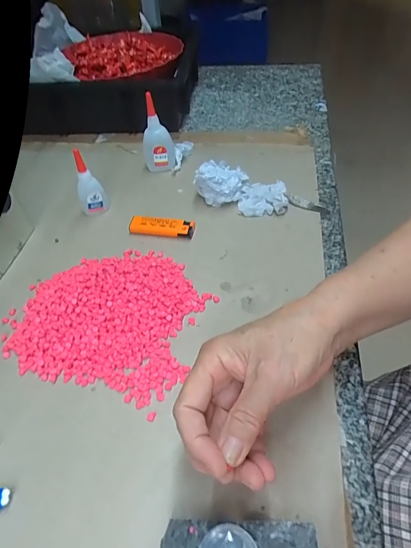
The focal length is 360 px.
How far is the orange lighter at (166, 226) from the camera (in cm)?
44.7
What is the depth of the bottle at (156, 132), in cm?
51.3
